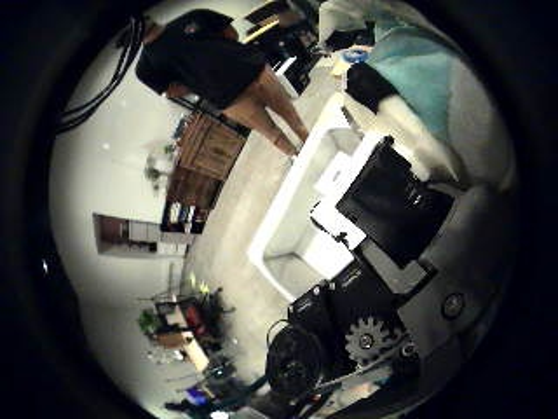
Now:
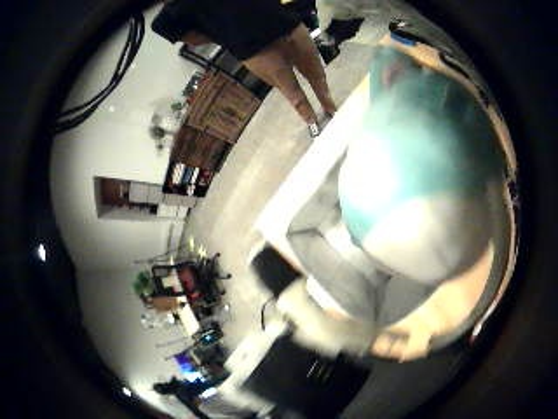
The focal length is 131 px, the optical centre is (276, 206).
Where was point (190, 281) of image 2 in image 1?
[195, 317]
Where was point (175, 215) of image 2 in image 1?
[174, 252]
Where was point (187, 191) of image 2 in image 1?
[184, 228]
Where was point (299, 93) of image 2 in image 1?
[275, 131]
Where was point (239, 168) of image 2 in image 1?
[232, 204]
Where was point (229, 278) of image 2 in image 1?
[233, 311]
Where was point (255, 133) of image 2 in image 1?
[243, 170]
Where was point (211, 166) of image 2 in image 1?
[206, 204]
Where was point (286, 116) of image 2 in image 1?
[269, 151]
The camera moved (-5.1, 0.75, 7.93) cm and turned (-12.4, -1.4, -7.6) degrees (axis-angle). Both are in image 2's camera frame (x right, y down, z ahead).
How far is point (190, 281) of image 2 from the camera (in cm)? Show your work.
Match in image 1: (195, 317)
Lens distortion: too large to triangulate
Depth ≈ 158.9 cm
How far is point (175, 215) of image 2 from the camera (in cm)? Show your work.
Match in image 1: (174, 252)
Lens distortion: too large to triangulate
Depth ≈ 251.8 cm
